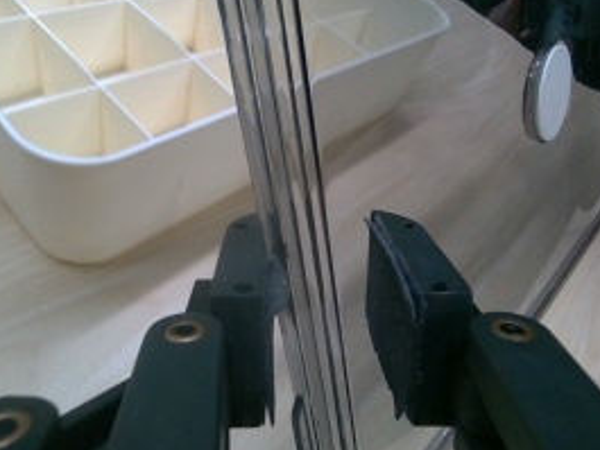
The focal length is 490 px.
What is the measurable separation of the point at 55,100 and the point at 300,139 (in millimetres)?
175

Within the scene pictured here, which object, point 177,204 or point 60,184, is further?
point 177,204

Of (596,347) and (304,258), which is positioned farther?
(596,347)

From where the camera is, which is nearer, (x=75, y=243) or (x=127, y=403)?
(x=127, y=403)

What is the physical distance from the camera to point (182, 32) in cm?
32.4

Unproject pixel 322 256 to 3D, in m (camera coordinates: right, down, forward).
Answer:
(0.004, 0.006, 0.091)

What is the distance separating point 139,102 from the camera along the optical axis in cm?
25.0

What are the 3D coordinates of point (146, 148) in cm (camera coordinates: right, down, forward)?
(-5.5, -2.8, 17.3)

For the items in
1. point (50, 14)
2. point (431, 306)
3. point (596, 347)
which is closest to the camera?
point (431, 306)

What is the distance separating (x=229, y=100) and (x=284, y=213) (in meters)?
0.183

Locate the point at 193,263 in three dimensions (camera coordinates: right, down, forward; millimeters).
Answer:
(-53, 19, 242)

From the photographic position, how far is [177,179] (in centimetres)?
21.0

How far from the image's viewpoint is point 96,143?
0.242 m

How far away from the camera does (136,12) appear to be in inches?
10.88

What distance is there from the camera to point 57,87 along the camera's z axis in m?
0.258

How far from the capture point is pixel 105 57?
294 mm

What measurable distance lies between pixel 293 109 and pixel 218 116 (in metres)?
0.121

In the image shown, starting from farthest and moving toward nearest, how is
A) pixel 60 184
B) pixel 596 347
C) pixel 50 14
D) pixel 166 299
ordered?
pixel 596 347, pixel 50 14, pixel 166 299, pixel 60 184

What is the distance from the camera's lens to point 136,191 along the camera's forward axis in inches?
7.62

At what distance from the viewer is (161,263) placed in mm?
236

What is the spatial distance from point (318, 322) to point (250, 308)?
21 mm

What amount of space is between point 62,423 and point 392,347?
0.178 feet

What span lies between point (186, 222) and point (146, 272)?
0.122 ft
